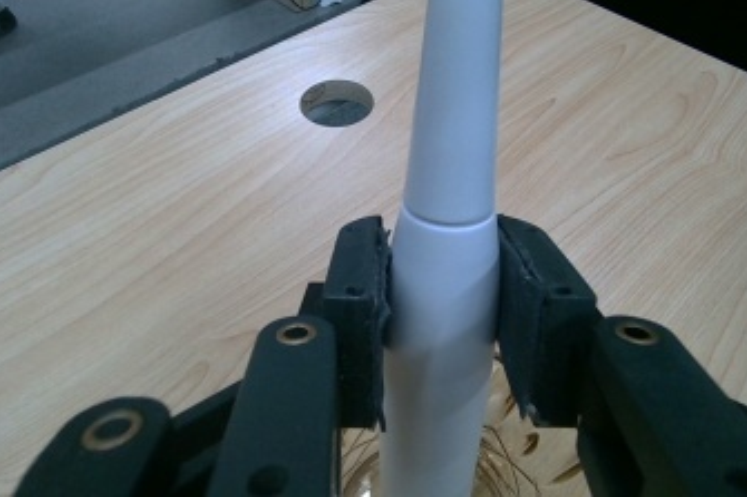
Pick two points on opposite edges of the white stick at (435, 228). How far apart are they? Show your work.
Real size ≈ 1.8 cm
Edge pixels: (399, 226), (496, 232)
Apparent size = √((496 - 399)² + (232 - 226)²) = 97 px
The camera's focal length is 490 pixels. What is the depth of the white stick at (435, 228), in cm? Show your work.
Distance = focal length · real size / apparent size = 490 · 1.8 / 97 = 9.1 cm
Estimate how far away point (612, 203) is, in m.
0.274
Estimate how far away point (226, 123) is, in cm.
30.8
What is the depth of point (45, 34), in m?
1.382
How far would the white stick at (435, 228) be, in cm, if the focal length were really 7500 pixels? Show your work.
Distance = focal length · real size / apparent size = 7500 · 1.8 / 97 = 139.2 cm
